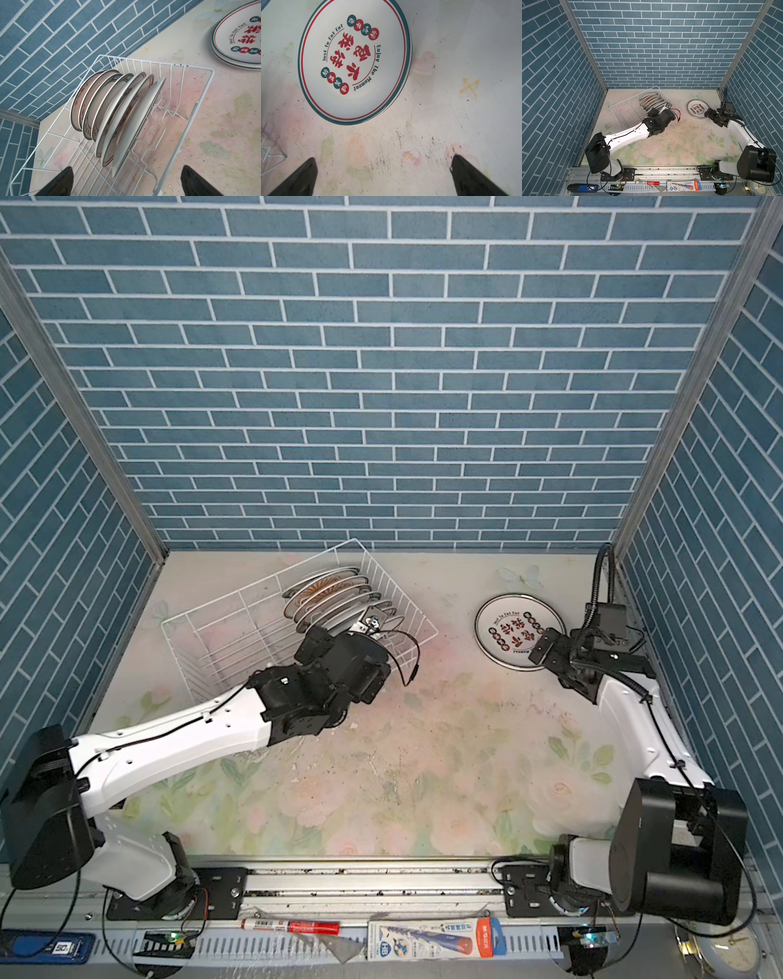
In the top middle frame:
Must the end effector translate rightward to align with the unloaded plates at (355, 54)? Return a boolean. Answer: false
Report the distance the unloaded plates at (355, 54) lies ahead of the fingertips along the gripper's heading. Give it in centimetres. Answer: approx. 16.7cm
